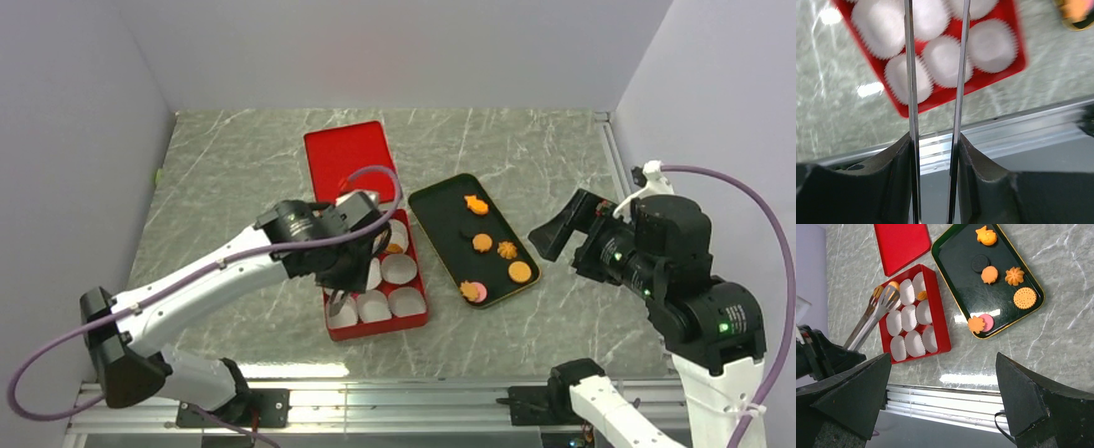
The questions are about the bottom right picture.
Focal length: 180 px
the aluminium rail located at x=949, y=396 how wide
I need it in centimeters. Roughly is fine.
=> About 10 cm
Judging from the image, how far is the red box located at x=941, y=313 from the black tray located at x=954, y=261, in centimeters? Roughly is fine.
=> About 15 cm
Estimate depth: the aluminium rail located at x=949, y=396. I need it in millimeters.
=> About 510 mm
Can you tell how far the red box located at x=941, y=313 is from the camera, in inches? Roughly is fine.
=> About 20 in
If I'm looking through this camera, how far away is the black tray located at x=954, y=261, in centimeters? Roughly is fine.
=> About 51 cm
